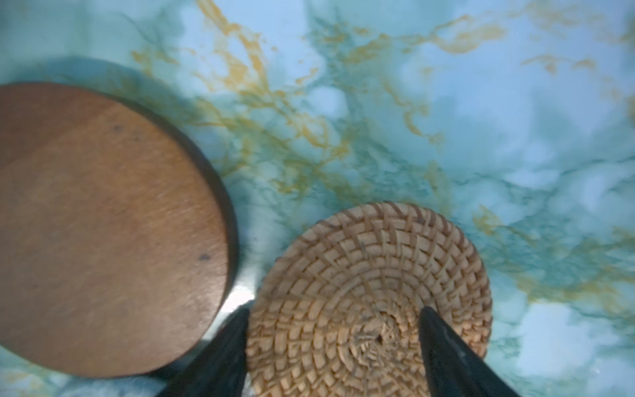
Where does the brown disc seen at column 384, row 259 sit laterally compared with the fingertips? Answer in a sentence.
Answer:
Measured left/right from the fingertips, the brown disc seen at column 384, row 259 sits 20 millimetres right.
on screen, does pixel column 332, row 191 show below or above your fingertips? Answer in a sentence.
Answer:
Pixel column 332, row 191 appears above the fingertips in the picture.
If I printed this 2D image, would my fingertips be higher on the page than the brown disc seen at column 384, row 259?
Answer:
No.
